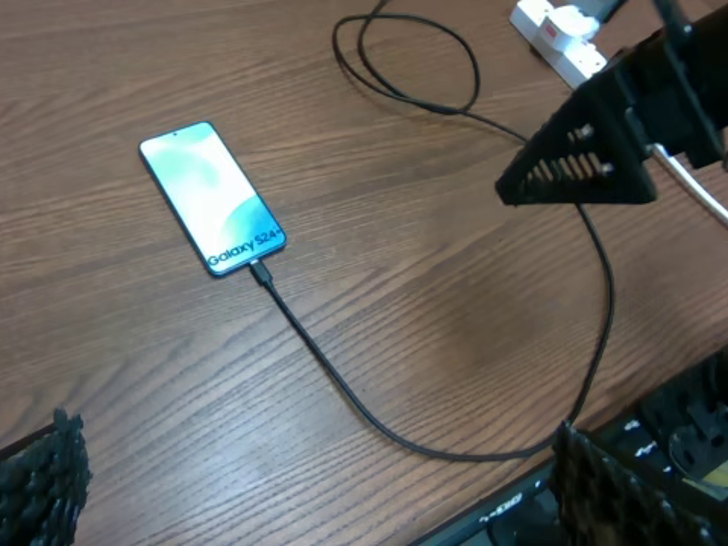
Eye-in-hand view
**point x=105, y=428 further than 500 millimeters from cam
Return JSON.**
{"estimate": false}

**point x=279, y=158 further than 800 millimeters from cam
Return JSON.**
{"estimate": false}

**point x=137, y=469 further than 800 millimeters from cam
Return JSON.**
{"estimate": false}

**point x=302, y=29 further than 1000 millimeters from cam
Return JSON.**
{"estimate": false}

**point x=15, y=135 further than 700 millimeters from cam
Return JSON.**
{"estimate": false}

**point x=411, y=21 further than 300 millimeters from cam
Return JSON.**
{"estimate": true}

